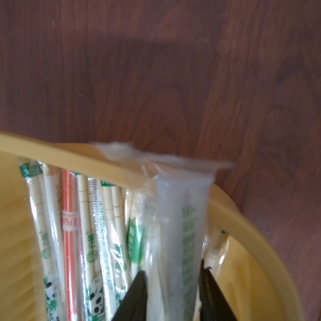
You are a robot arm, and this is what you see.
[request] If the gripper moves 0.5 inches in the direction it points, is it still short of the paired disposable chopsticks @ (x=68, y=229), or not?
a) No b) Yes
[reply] b
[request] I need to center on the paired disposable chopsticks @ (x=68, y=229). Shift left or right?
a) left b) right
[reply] a
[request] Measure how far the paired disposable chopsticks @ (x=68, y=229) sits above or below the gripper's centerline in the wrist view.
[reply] Up by 0.2 inches.
